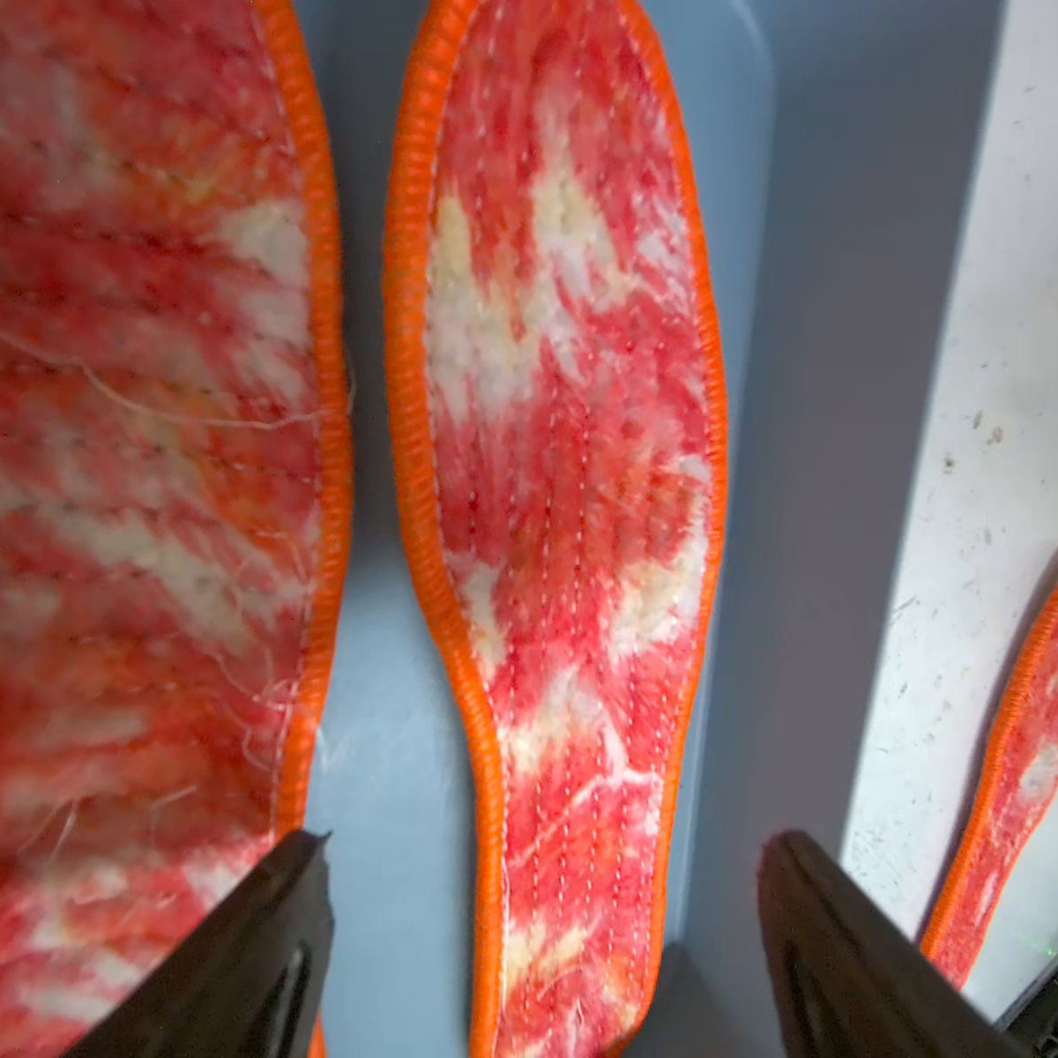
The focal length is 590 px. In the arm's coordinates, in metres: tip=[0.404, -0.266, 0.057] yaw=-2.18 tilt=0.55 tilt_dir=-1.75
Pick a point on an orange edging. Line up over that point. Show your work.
Orange edging: pixel (407, 160)
Going straight down, the gripper lands at: (485, 766)
Offset right in the image ≈ -0.011 m
Offset up in the image ≈ 0.098 m
Image right, in the arm's axes = (cos(yaw), sin(yaw)) = (cos(-2.18), sin(-2.18)) = (-0.572, -0.820)
Image up, in the arm's axes = (-sin(yaw), cos(yaw)) = (0.820, -0.572)
Move = offset right * image right + offset up * image up = -0.011 * (-0.572, -0.820) + 0.098 * (0.820, -0.572) = (0.087, -0.047) m
Target = tip + move = (0.404, -0.266) + (0.087, -0.047) = (0.491, -0.313) m
Distance to move = sqrt(0.087^2 + (-0.047)^2) = 0.099 m
Already lined up (within 0.02 m)? 0.099 >= 0.02, so no
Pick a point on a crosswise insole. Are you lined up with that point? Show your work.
Crosswise insole: pixel (1031, 740)
Going straight down, the gripper lands at: (485, 766)
Offset right in the image ≈ 0.258 m
Offset up in the image ≈ -0.078 m (as if seen from straight overhead; perspective puts the point's pixel above the landing spot)
Image right, in the arm's axes = (cos(yaw), sin(yaw)) = (cos(-2.18), sin(-2.18)) = (-0.572, -0.820)
Image up, in the arm's axes = (-sin(yaw), cos(yaw)) = (0.820, -0.572)
Move = offset right * image right + offset up * image up = 0.258 * (-0.572, -0.820) + (-0.078) * (0.820, -0.572) = (-0.212, -0.167) m
Target = tip + move = (0.404, -0.266) + (-0.212, -0.167) = (0.192, -0.433) m
Distance to move = sqrt((-0.212)^2 + (-0.167)^2) = 0.270 m
Lined up (within 0.02 m)? 0.270 >= 0.02, so no
